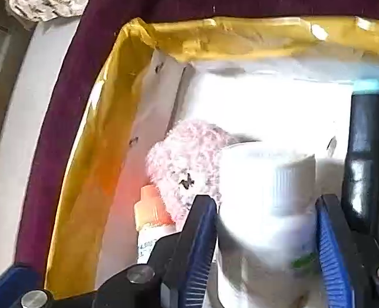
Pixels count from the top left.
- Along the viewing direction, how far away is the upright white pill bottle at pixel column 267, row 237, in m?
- Approx. 0.103 m
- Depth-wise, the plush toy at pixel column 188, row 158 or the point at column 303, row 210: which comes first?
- The point at column 303, row 210
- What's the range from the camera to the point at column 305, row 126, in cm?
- Approx. 14.0 cm
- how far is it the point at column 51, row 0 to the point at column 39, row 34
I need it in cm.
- Approx. 83.0 cm
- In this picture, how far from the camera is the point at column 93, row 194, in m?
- Approx. 0.182 m
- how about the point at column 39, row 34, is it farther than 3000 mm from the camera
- Nope
